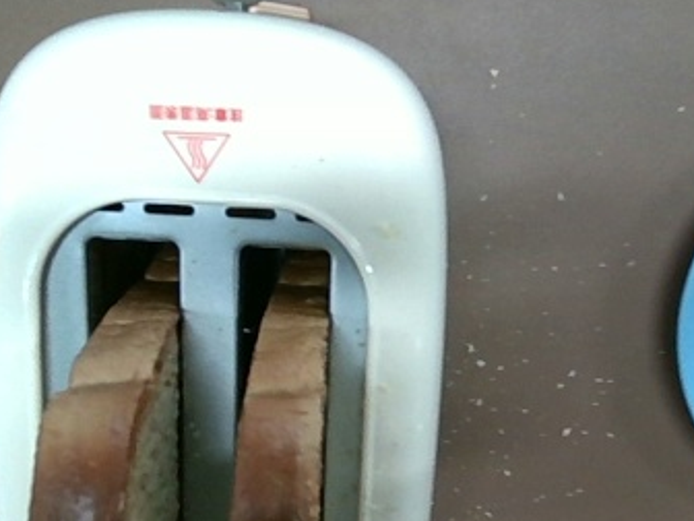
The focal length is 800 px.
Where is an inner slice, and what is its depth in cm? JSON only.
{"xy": [275, 491], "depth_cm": 16.7}
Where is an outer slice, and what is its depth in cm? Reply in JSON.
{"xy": [104, 460], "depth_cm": 16.9}
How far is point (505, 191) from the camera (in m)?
0.376
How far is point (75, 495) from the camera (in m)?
0.166
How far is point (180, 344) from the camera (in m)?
0.224
